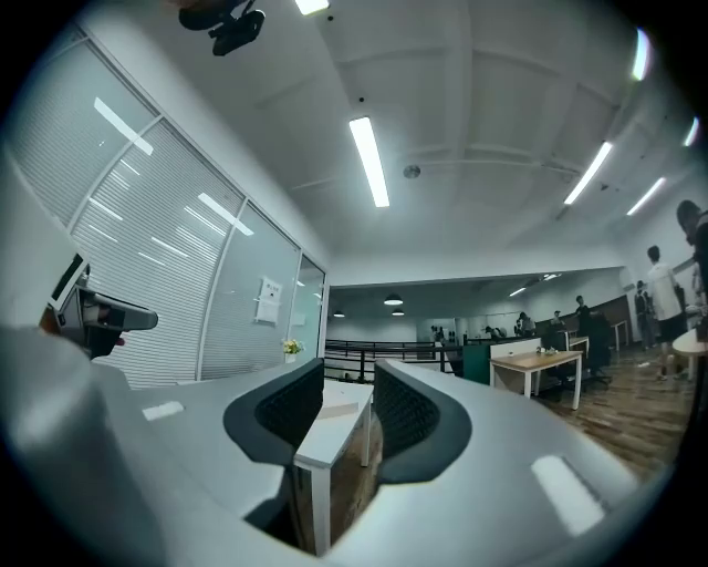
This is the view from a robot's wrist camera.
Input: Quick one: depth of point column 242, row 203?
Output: 139.0 centimetres
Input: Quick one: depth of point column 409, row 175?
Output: 158.8 centimetres
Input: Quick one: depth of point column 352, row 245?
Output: 343.4 centimetres
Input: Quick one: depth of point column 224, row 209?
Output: 121.2 centimetres
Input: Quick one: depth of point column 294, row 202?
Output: 225.9 centimetres
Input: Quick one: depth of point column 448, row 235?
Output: 286.5 centimetres
